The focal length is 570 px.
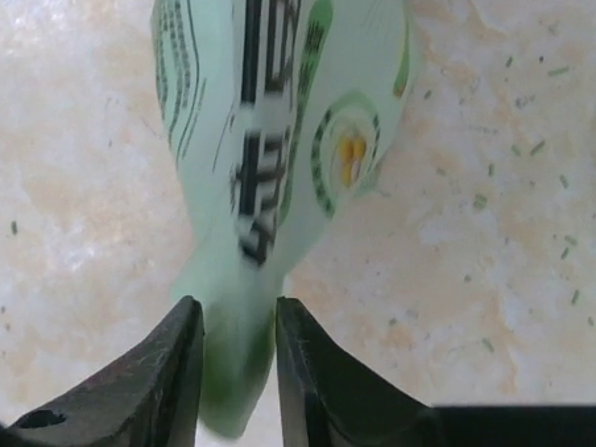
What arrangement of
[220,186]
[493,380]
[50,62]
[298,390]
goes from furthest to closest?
[493,380], [50,62], [220,186], [298,390]

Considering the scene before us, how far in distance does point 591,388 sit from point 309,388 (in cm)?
25.6

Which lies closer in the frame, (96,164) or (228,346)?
(228,346)

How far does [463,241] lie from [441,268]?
1.7 centimetres

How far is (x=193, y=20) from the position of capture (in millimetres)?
125

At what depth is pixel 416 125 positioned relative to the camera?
0.281m

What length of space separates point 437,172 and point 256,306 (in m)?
0.176

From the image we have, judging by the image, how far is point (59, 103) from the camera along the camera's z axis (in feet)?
0.878

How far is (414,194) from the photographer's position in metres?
0.282

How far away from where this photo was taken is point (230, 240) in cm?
12.5

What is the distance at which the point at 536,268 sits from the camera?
0.946ft

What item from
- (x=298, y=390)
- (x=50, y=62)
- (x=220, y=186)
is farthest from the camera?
(x=50, y=62)

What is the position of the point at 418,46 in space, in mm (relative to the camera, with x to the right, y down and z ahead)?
(57, -85, 279)

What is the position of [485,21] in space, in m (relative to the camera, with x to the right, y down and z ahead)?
(0.090, -0.097, 0.282)

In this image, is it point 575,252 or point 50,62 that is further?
point 575,252

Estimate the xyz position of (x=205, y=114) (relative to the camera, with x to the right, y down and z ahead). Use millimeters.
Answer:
(-21, -24, 126)

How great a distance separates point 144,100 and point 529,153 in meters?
0.189

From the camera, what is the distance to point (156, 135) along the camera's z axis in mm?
272

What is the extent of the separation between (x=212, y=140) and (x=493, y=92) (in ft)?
0.654

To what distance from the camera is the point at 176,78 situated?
13.5cm

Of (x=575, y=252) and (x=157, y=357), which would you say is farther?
(x=575, y=252)

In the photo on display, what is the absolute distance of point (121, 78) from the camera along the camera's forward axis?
270mm

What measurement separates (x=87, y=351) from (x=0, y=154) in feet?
0.343
